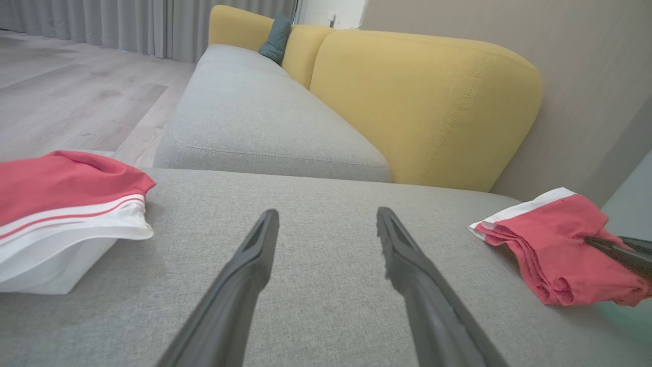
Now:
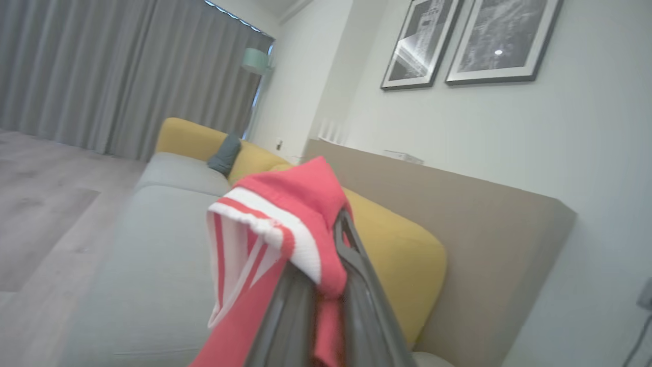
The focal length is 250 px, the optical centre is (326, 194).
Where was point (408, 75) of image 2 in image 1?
out of view
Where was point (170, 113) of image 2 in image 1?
[216, 6]
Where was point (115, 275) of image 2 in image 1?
[188, 105]
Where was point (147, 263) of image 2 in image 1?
[215, 99]
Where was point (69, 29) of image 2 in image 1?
out of view
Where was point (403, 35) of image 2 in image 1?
out of view
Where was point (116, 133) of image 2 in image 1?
[170, 34]
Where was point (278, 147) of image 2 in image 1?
[331, 23]
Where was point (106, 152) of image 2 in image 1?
[165, 56]
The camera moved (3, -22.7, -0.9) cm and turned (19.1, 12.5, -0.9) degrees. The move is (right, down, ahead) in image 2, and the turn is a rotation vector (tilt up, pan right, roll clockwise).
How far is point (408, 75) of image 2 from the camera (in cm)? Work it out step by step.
In image 1: out of view, so can't triangulate
Depth by eye ≈ 151.6 cm
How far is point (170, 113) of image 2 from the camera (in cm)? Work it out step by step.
In image 1: (216, 6)
Lens distortion: too large to triangulate
Depth by eye ≈ 299.6 cm
